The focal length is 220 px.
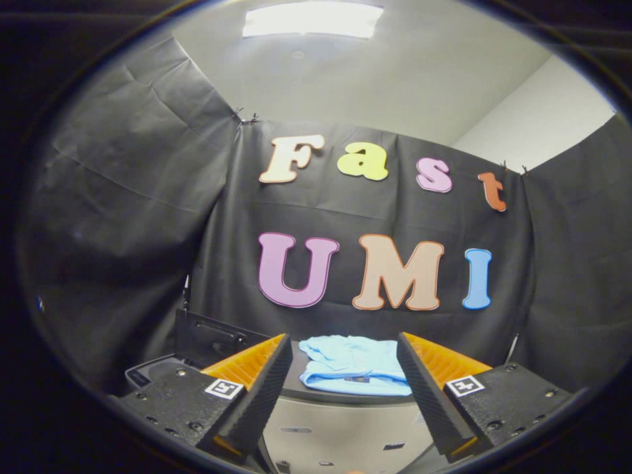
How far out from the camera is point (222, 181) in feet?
2.848

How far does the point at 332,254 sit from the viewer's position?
0.743 m

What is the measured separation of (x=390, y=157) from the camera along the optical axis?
2.827 ft

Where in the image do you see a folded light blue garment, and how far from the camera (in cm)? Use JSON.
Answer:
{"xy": [351, 365], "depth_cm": 30.2}

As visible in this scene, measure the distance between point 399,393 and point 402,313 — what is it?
479 mm

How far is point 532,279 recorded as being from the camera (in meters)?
0.600

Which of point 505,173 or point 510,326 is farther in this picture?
point 505,173

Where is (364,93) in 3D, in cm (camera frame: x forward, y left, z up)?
(143.1, -34.4, 142.5)

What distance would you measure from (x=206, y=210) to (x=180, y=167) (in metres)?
0.244

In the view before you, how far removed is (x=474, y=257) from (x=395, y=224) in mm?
366

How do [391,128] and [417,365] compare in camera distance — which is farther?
[391,128]

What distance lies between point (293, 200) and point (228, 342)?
0.615m

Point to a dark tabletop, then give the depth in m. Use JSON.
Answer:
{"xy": [345, 397], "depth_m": 0.212}

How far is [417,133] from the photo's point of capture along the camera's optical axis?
1732 mm

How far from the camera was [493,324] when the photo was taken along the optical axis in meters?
0.571

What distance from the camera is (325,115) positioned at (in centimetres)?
171.6

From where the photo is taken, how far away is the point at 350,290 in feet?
2.285

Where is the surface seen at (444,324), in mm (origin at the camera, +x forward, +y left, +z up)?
(608, -444, -358)

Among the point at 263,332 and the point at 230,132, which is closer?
the point at 263,332
